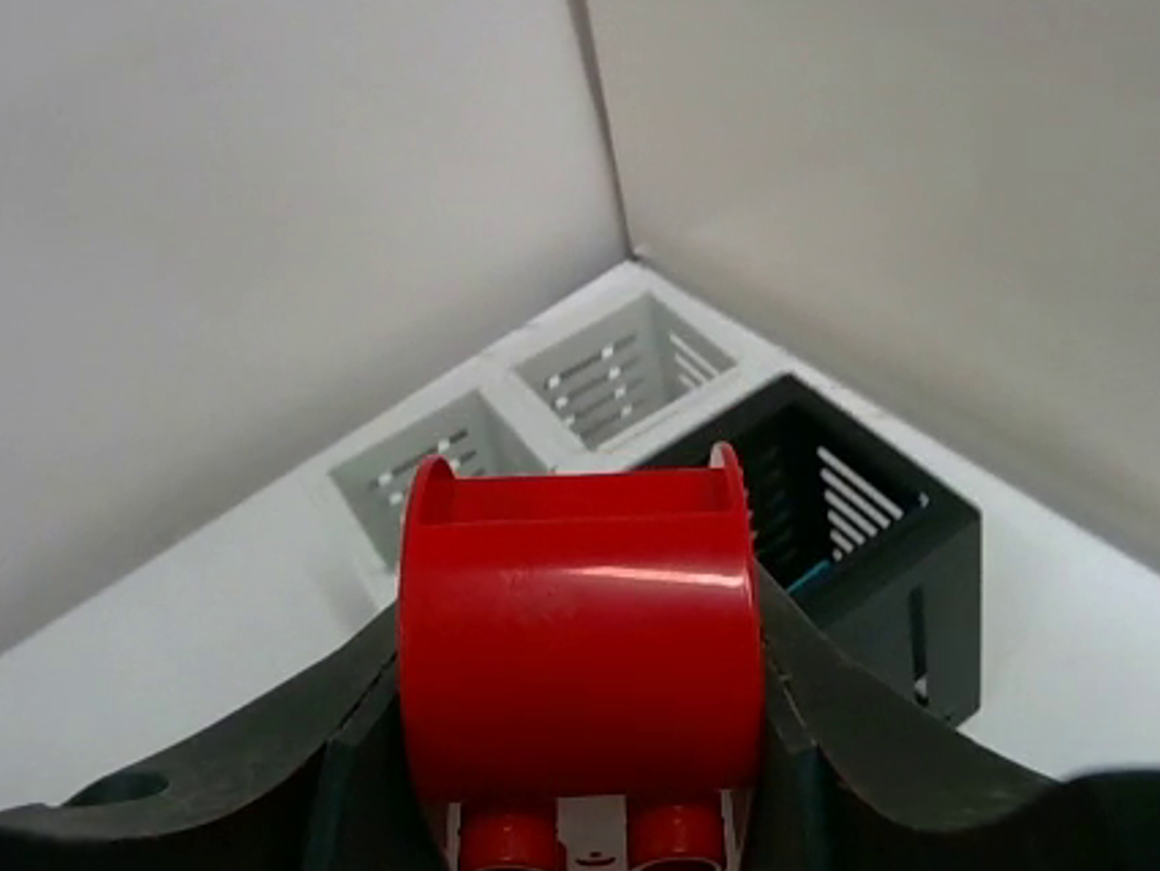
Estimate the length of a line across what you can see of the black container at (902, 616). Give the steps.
Real span ≈ 13.1 cm
Edges: (722, 415), (978, 639)
Span in pixels = √((978 - 722)² + (639 - 415)²) = 340 px
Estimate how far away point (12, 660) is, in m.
0.605
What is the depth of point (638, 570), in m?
0.096
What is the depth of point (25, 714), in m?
0.573
